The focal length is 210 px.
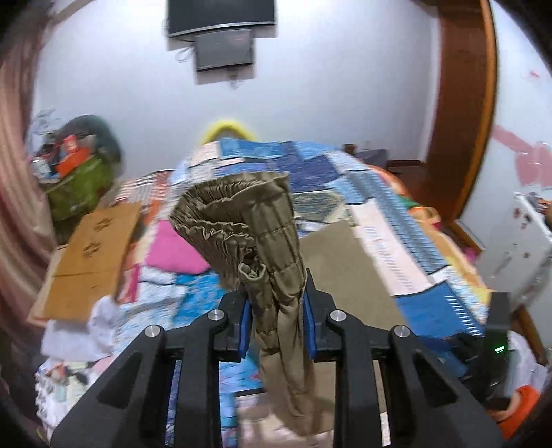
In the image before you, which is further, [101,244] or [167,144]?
[167,144]

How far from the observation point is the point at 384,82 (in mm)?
1411

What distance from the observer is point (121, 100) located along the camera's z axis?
3.361ft

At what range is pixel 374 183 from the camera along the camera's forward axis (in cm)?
60.6

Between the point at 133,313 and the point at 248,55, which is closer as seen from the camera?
the point at 133,313

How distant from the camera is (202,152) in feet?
2.551

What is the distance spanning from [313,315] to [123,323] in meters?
0.392

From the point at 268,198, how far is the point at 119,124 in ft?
5.655

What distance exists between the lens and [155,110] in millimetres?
1171

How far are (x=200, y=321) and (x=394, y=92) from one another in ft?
7.212

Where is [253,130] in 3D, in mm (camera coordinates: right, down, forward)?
(-181, -687, 1481)

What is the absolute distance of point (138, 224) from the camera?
690 millimetres

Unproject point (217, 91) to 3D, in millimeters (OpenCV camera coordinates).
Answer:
(-416, -910, 1233)

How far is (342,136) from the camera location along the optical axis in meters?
1.688

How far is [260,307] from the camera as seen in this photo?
0.304 feet

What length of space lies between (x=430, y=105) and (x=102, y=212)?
9.339 ft

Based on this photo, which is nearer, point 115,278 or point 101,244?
point 115,278

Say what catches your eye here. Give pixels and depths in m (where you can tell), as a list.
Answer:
- gathered elastic waistband [247, 221]
- flat cardboard sheet [90, 254]
- curtain [13, 172]
- pink cloth [176, 251]: 0.469 m
